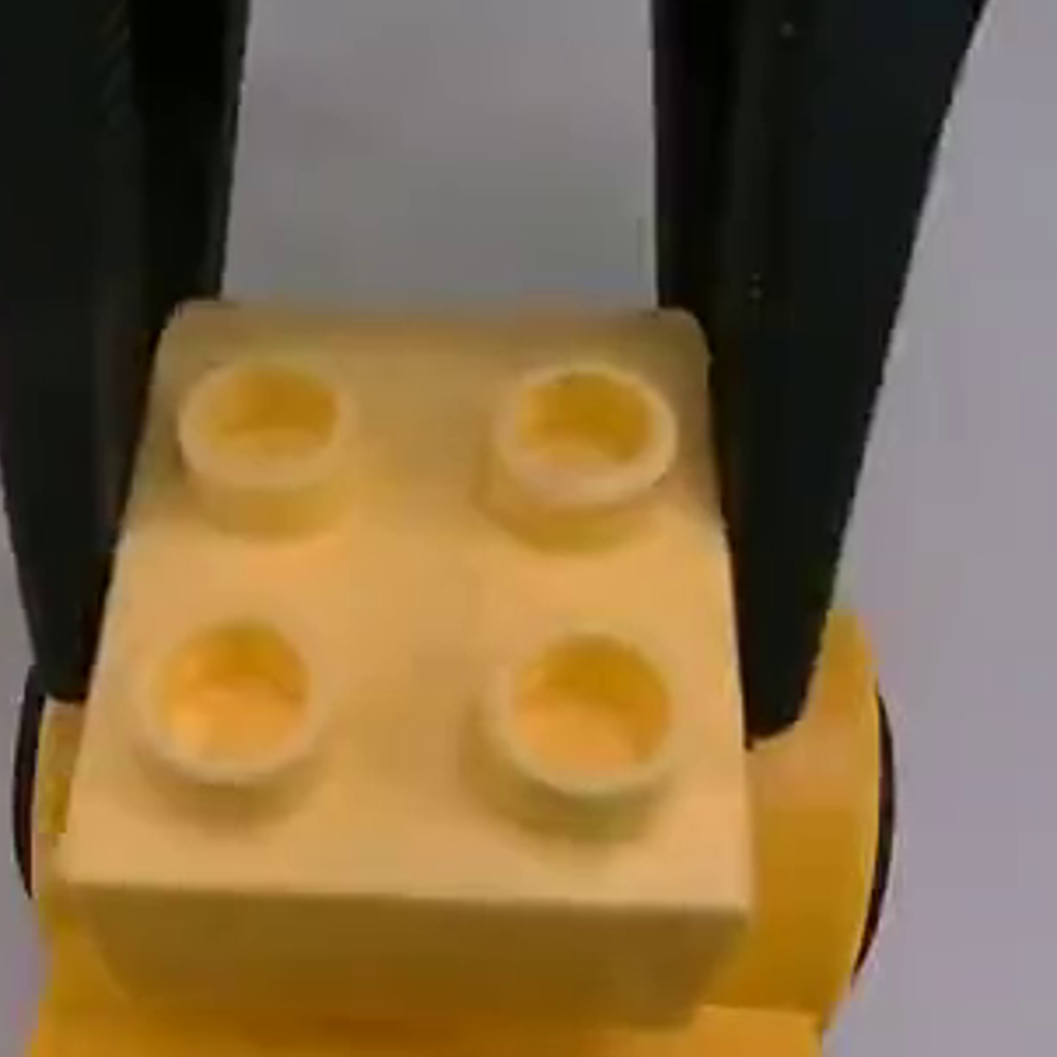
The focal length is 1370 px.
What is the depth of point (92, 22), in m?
0.066
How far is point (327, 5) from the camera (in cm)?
18.4
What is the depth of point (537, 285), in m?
0.155
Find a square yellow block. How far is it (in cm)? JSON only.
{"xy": [411, 761], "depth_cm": 6.8}
